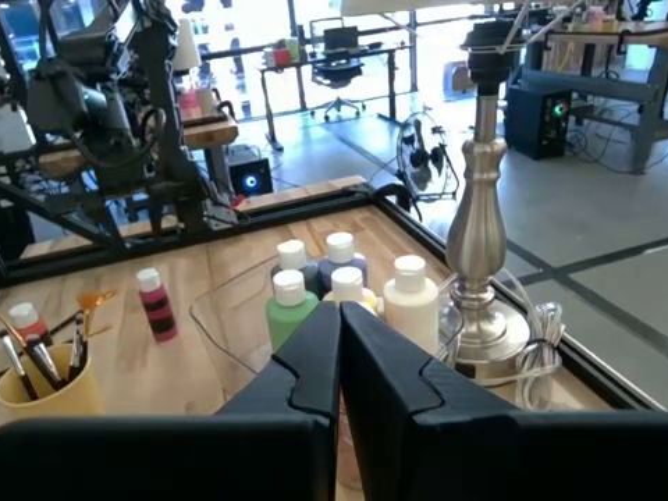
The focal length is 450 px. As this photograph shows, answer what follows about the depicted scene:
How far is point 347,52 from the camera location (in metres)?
3.727

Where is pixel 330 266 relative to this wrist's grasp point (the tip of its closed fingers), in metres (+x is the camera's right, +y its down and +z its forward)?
(-0.007, -0.002, 0.353)

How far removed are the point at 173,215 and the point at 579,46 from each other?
3.461 meters

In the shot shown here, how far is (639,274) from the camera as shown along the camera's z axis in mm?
2053

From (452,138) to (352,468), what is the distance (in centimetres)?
311.6

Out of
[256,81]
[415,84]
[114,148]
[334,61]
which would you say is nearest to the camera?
[114,148]

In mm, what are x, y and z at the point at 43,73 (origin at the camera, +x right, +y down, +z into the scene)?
(-301, -184, 448)

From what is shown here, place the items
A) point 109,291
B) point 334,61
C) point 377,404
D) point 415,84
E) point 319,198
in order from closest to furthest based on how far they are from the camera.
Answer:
point 377,404
point 109,291
point 319,198
point 334,61
point 415,84

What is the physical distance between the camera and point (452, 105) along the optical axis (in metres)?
3.843

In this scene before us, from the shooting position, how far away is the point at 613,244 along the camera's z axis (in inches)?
90.27

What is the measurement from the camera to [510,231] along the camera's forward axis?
250.8cm

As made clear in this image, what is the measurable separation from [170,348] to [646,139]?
326.7cm

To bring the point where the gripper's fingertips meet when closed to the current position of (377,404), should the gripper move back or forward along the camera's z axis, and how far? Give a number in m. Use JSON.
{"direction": "back", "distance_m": 0.033}

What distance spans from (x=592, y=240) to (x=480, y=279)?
2193mm

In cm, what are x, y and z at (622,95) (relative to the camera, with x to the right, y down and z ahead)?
(177.5, -95.7, 289.7)

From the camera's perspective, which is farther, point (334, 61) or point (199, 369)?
point (334, 61)

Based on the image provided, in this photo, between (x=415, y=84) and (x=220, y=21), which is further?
(x=415, y=84)

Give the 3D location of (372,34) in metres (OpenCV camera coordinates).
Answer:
(0.311, -1.791, 3.768)

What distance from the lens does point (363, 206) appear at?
934 mm

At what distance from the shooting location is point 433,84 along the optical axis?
4801 millimetres

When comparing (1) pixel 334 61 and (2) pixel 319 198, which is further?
(1) pixel 334 61

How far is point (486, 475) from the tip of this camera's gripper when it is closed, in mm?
67

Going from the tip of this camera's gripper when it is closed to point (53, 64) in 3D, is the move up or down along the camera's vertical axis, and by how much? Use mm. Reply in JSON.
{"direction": "up", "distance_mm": 213}

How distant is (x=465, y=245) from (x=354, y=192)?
1.689 ft

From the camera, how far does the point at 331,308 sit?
0.331 feet

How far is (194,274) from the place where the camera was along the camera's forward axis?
0.751m

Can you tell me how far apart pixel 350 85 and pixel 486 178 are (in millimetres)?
4498
